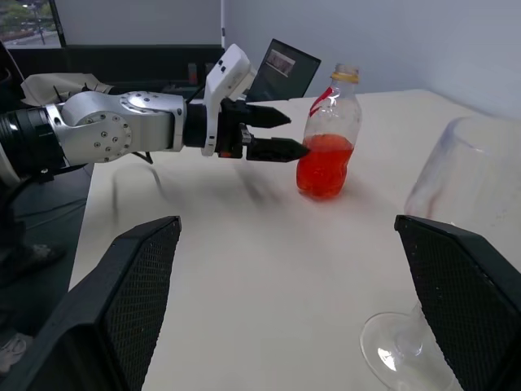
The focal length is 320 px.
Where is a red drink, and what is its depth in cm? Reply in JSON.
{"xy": [322, 169], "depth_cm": 37.0}
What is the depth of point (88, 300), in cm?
5.9
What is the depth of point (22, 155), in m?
0.288
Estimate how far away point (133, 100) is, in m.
0.332
